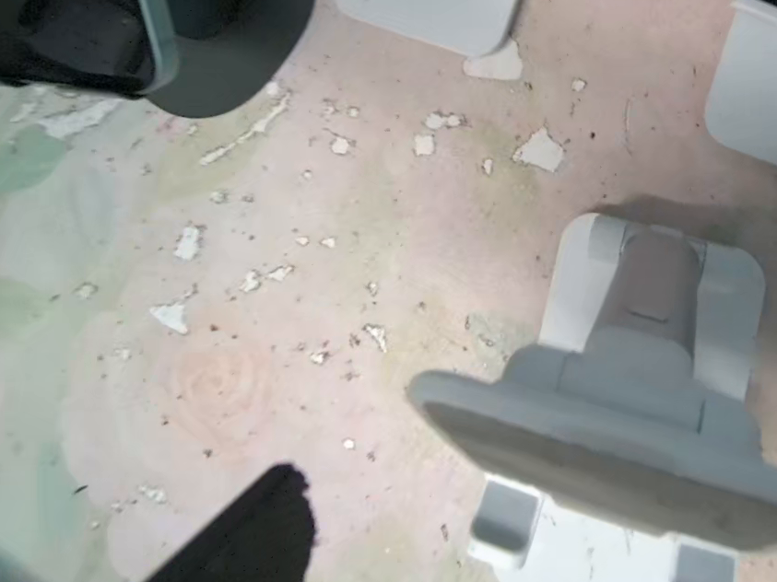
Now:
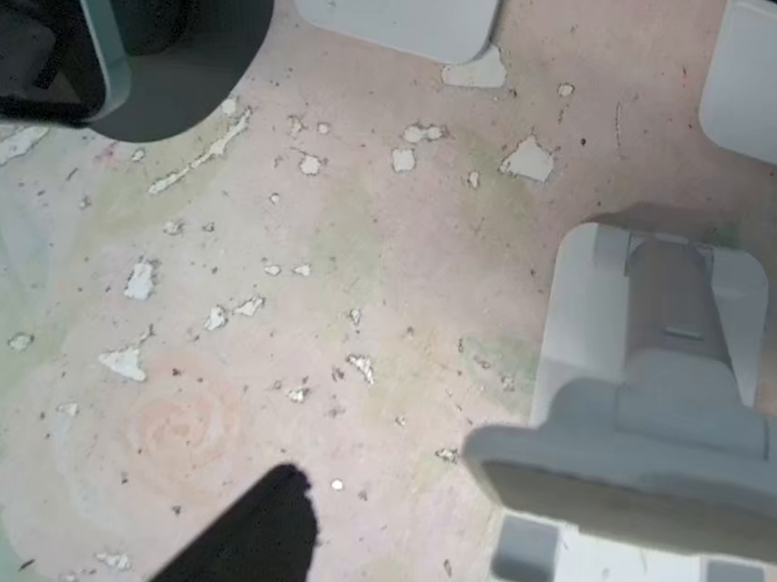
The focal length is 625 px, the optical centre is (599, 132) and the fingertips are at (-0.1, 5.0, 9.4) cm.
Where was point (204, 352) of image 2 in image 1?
[238, 311]
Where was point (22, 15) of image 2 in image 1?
[116, 6]
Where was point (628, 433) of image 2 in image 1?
[570, 395]
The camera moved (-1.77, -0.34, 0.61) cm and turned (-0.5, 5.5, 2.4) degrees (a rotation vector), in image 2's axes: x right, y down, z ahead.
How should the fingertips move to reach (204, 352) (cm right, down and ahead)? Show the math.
Match in image 1: (238, 311)
Lens distortion: small
With the camera's turn undone = (238, 311) rotated by (0.5, -5.5, -2.4) degrees = (163, 333)
Parallax in x = 163 - 204 = -41 px
Pixels from centre = 163 - 599 = -436 px
Depth = (focal length × move right - pixels from centre × move ahead) / parallax = (625 × (-1.77) - (-436) × 0.61) / (-41) = (-1106.25 - (-265.96)) / (-41) = -840.29 / (-41) = 20.5 cm
Right of the camera ≈ -13.0 cm
Down from the camera ≈ 6.8 cm
Offset = (right, down, depth) - fingertips = (-13.0, 6.8, 20.5) - (-0.1, 5.0, 9.4) = (-12.9, 1.8, 11.1) cm
Between the fingers? no
